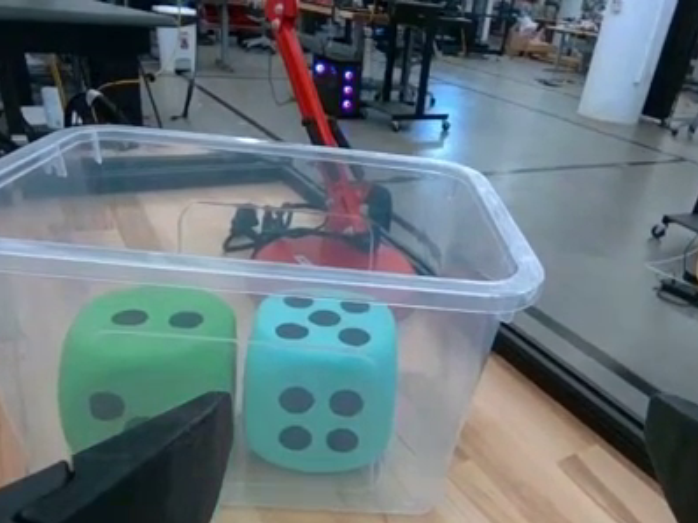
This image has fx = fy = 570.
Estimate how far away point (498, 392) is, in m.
0.415
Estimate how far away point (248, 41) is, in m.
6.190
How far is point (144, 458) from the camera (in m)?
0.076
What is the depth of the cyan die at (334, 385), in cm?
24.9
